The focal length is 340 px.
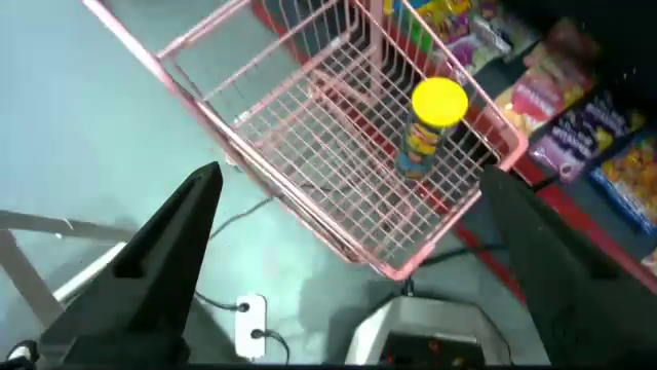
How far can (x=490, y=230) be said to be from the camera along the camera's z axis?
3.570 ft

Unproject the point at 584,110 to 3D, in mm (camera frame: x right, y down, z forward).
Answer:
(563, -173, 753)

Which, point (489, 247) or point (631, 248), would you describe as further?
point (489, 247)

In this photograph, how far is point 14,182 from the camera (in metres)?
1.252

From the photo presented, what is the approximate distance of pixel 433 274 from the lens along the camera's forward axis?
1.172 meters

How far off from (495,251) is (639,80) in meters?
0.569

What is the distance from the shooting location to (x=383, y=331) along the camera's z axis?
892 millimetres

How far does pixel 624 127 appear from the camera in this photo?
29.13 inches

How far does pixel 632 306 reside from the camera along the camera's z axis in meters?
0.073

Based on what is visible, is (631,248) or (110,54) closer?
(631,248)

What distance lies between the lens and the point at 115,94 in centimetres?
128.4

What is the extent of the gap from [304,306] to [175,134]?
0.782 meters

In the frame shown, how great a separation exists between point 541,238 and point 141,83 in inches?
58.56

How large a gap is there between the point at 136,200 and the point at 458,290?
1.185 metres

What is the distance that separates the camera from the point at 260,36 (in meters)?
1.402

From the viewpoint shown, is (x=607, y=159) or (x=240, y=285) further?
(x=240, y=285)

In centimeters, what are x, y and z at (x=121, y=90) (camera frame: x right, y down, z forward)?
(-80.7, -37.2, 128.4)

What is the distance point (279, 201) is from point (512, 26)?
0.853 meters

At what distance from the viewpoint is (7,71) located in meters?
1.326

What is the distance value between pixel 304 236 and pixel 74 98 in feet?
3.429

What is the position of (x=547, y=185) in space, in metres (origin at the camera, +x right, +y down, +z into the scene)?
(0.470, -0.005, 0.735)
